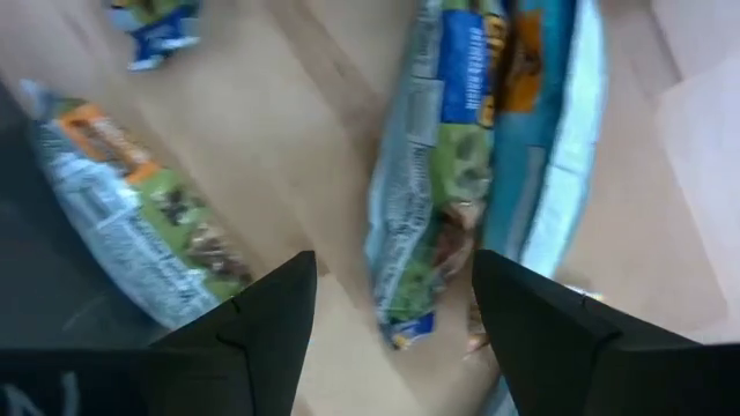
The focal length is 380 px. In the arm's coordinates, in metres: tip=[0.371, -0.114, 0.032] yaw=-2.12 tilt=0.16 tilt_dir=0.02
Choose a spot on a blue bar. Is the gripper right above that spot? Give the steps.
Blue bar: at (544, 127)
Where the gripper would land: (403, 249)
Offset right in the image ≈ 0.040 m
Offset up in the image ≈ 0.041 m
Image right, in the arm's axes = (cos(yaw), sin(yaw)) = (cos(-2.12), sin(-2.12)) = (-0.522, -0.853)
Image up, in the arm's axes = (-sin(yaw), cos(yaw)) = (0.853, -0.522)
Move = offset right × image right + offset up × image up = 0.040 × (-0.522, -0.853) + 0.041 × (0.853, -0.522) = (0.014, -0.056) m
Target = tip + move = (0.371, -0.114) + (0.014, -0.056) = (0.385, -0.170) m
Distance to move = √(0.014² + (-0.056)²) = 0.058 m
Lined up (within 0.02 m)? 0.058 ≥ 0.02, so no
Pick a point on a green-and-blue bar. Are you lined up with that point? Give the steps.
Green-and-blue bar: at (445, 173)
Where the gripper would land: (403, 249)
Offset right in the image ≈ 0.012 m
Offset up in the image ≈ 0.026 m
Image right, in the arm's axes = (cos(yaw), sin(yaw)) = (cos(-2.12), sin(-2.12)) = (-0.522, -0.853)
Image up, in the arm's axes = (-sin(yaw), cos(yaw)) = (0.853, -0.522)
Move = offset right × image right + offset up × image up = 0.012 × (-0.522, -0.853) + 0.026 × (0.853, -0.522) = (0.016, -0.024) m
Target = tip + move = (0.371, -0.114) + (0.016, -0.024) = (0.387, -0.138) m
Distance to move = √(0.016² + (-0.024)²) = 0.029 m
Lined up (within 0.02 m)? 0.029 ≥ 0.02, so no
